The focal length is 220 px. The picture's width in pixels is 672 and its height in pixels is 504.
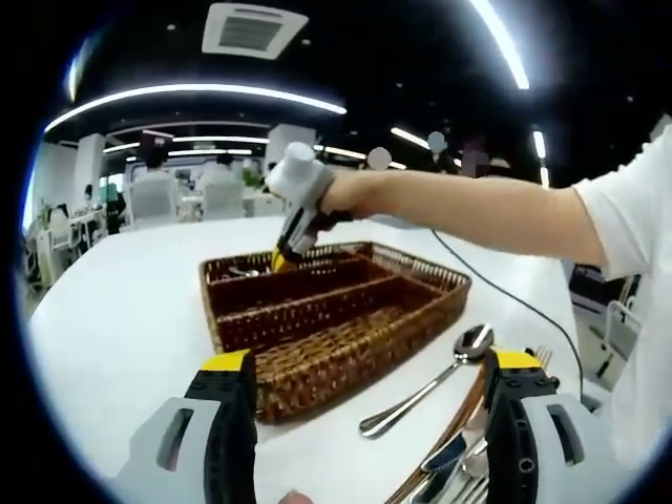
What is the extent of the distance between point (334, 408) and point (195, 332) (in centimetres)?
18.0

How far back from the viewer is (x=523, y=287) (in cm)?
48.3

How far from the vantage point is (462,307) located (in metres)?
0.319

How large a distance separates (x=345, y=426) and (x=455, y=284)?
28.5 cm

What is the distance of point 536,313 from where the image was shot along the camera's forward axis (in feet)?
1.100

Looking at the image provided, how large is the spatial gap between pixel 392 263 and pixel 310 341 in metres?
0.261

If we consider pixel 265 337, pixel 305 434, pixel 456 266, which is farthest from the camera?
pixel 456 266

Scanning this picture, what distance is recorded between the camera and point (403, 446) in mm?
115

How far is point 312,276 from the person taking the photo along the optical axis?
0.334m

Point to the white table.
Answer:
[116,305]

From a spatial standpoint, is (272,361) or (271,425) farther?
(272,361)

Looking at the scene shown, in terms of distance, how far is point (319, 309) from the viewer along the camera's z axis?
0.830 ft

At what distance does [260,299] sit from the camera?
281 mm

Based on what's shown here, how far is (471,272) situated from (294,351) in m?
0.528

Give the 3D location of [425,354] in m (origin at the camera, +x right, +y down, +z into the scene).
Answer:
(0.077, 0.107, 0.228)

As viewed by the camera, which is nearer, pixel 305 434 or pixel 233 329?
pixel 305 434

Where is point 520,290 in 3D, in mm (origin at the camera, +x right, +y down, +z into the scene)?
(419, 80, 461)

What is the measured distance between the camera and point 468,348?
0.735 feet
